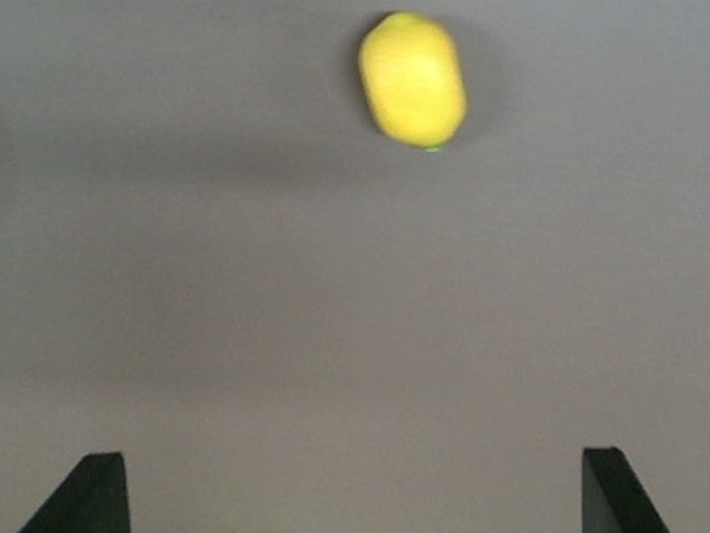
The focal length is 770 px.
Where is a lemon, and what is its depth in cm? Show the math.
Pixel: (409, 64)
Opposite edges: (399, 13), (424, 147)
Size in the image = sqrt((424 - 399)^2 + (147 - 13)^2) = 136 px
Physical size ≈ 8.5 cm
Depth = focal length * physical size / size in the image = 770 * 8.5 / 136 = 48.1 cm
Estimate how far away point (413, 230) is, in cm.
55.1
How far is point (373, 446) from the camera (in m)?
0.61
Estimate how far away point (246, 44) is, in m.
0.51
